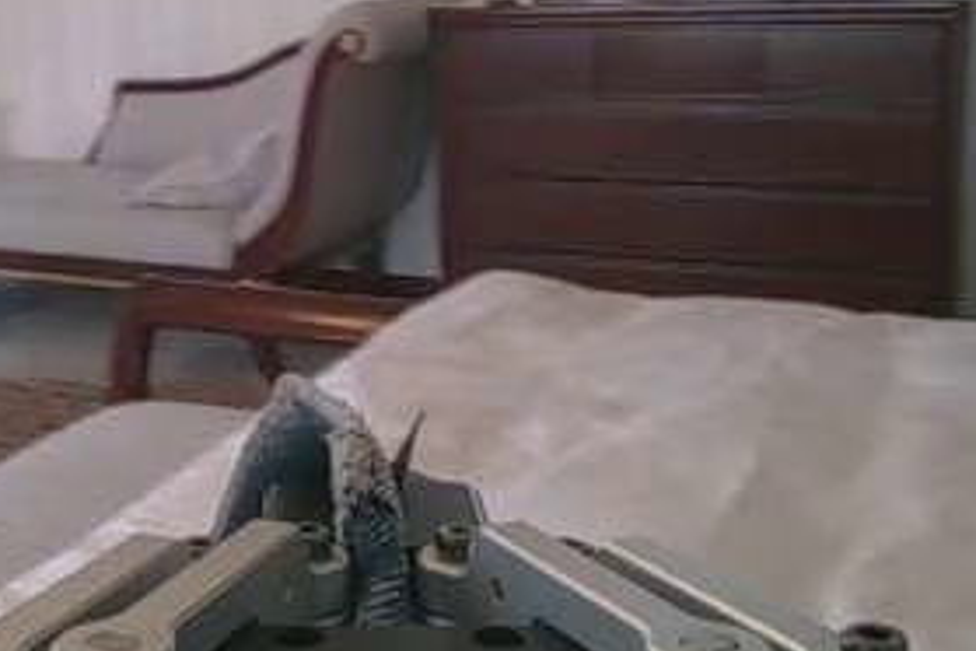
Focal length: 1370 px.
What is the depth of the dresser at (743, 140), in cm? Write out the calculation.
Physical span ≈ 111.7 cm
Edges: (440, 127), (961, 151)
Apparent span = √((961 − 440)² + (151 − 127)²) = 522 px
Distance from the camera = focal length × physical span ÷ apparent span = 1370 × 111.7 ÷ 522 = 293.2 cm
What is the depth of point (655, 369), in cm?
133.8
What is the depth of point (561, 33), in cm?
309.4
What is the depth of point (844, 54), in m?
2.837
